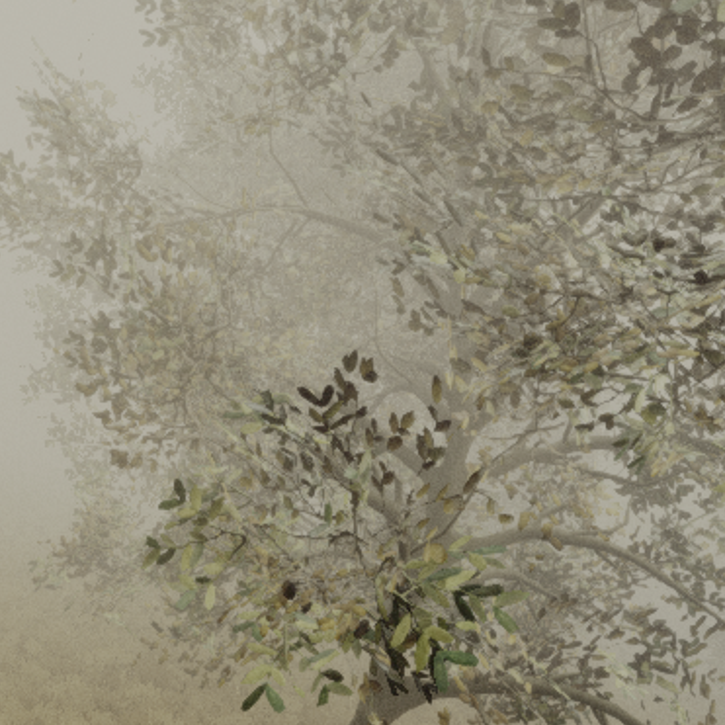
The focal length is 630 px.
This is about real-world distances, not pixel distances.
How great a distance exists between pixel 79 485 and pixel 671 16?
12221 mm

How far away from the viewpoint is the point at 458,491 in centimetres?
891

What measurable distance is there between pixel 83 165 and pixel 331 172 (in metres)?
4.99

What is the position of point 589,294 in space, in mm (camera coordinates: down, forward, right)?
(-413, 4156, 1381)

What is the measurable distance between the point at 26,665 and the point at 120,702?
180 centimetres

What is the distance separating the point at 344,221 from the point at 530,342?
6.23 metres

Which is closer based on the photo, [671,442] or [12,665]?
[671,442]

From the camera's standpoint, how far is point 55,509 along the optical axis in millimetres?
30361

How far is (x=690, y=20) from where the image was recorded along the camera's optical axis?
163 inches

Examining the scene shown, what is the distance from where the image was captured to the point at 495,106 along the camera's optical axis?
16.0 ft

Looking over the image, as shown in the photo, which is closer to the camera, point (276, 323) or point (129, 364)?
point (129, 364)

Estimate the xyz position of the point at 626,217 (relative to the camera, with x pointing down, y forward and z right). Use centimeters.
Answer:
(-109, 516, 197)

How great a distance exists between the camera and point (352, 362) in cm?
414

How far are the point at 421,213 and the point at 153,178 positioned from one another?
1176 centimetres

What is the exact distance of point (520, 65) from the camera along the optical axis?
6588mm

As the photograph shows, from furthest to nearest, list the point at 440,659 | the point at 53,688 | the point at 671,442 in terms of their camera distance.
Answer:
1. the point at 53,688
2. the point at 671,442
3. the point at 440,659

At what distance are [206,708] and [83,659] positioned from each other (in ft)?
9.12

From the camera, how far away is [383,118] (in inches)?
291

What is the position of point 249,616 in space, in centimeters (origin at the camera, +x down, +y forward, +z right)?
(190, 450, -86)

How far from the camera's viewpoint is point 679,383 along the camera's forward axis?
446 cm

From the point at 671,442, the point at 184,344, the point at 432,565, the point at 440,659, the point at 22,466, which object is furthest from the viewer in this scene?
the point at 22,466

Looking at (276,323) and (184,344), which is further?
(276,323)
